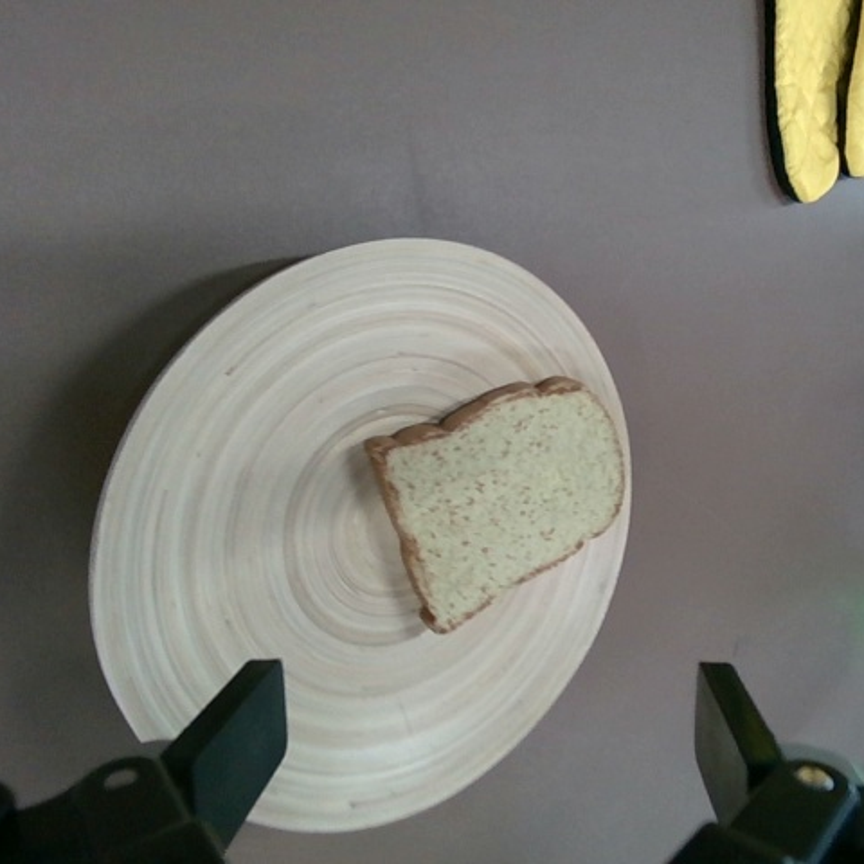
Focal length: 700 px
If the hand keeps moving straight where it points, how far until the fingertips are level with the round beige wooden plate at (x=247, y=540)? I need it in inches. 6.6 inches.
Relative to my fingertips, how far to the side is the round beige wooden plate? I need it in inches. Left by 5.0 inches.
